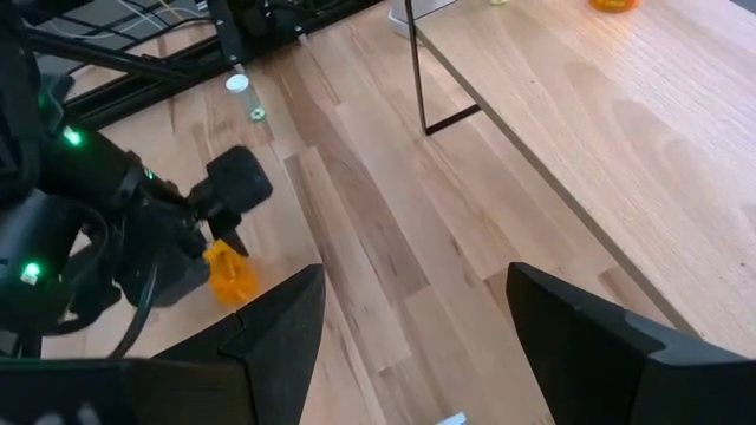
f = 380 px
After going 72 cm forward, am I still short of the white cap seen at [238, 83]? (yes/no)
no
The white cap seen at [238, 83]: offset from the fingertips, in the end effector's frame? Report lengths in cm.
left 19.4 / up 4.0 / forward 40.1
